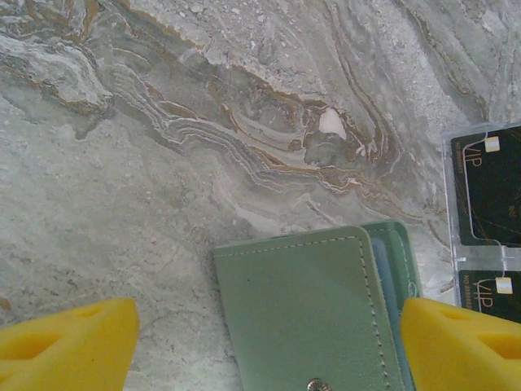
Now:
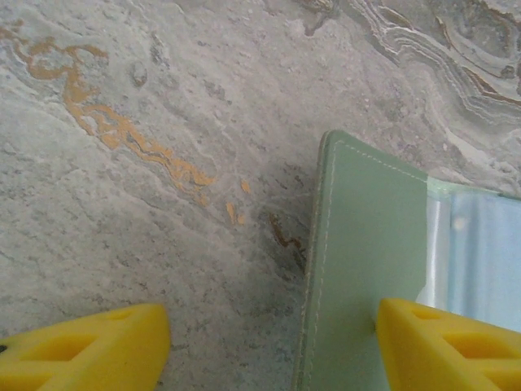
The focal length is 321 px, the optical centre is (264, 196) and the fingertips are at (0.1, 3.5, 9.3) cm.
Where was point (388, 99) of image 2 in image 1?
[172, 188]
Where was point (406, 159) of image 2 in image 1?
[194, 240]
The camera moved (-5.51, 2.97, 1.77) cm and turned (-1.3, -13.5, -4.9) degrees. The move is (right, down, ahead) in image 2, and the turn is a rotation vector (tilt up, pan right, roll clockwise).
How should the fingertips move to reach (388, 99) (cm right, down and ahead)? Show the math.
Match in image 1: (172, 188)
Lens distortion: small
Corrected for the turn = (172, 188) rotated by (1.3, 13.5, 4.9) degrees = (251, 177)
Disparity in x = 251 - 388 = -137 px
Pixels from centre = 251 - 264 = -13 px
Depth = (focal length · move right - pixels from centre · move ahead) / disparity = (321 · (-5.51) - (-13) · 1.77) / (-137) = (-1768.71 - (-23.01)) / (-137) = -1745.7 / (-137) = 12.7 cm
Right of the camera = (x - centre x) · depth / focal length = (388 - 264) · 12.7 / 321 = 4.9 cm
Down from the camera = (y - centre y) · depth / focal length = (99 - 196) · 12.7 / 321 = -3.8 cm
From the fingertips = (right, down, depth) - fingertips = (4.9, -3.8, 12.7) - (0.1, 3.5, 9.3) = (4.8, -7.3, 3.4) cm
Between the fingers? no
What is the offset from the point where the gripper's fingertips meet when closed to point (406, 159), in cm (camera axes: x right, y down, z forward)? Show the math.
Match in image 1: (194, 240)
Lens distortion: small
Corrected for the turn = (194, 240) rotated by (1.3, 13.5, 4.9) degrees = (268, 229)
Disparity in x = 268 - 406 = -138 px
Pixels from centre = 268 - 264 = 4 px
Depth = (focal length · move right - pixels from centre · move ahead) / disparity = (321 · (-5.51) - 4 · 1.77) / (-138) = (-1768.71 - 7.08) / (-138) = -1775.79 / (-138) = 12.9 cm
Right of the camera = (x - centre x) · depth / focal length = (406 - 264) · 12.9 / 321 = 5.7 cm
Down from the camera = (y - centre y) · depth / focal length = (159 - 196) · 12.9 / 321 = -1.5 cm
From the fingertips = (right, down, depth) - fingertips = (5.7, -1.5, 12.9) - (0.1, 3.5, 9.3) = (5.6, -5.0, 3.6) cm
Between the fingers? no
